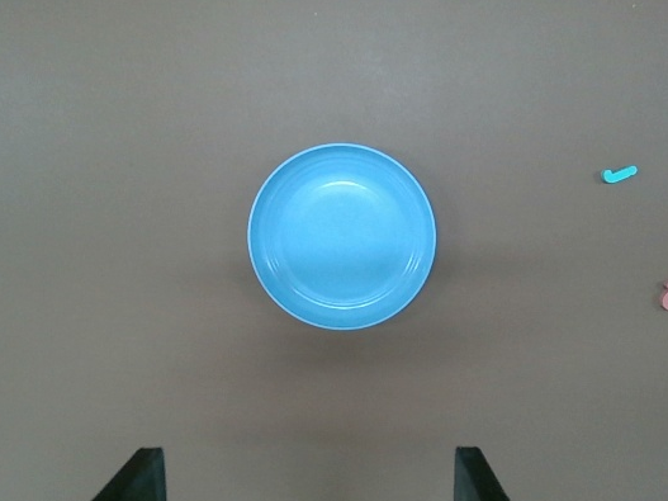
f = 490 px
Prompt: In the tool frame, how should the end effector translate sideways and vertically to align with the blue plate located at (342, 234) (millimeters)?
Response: Right: 10 millimeters, then up: 71 millimeters

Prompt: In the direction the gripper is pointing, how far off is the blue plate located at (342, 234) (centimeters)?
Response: ~37.7 centimeters

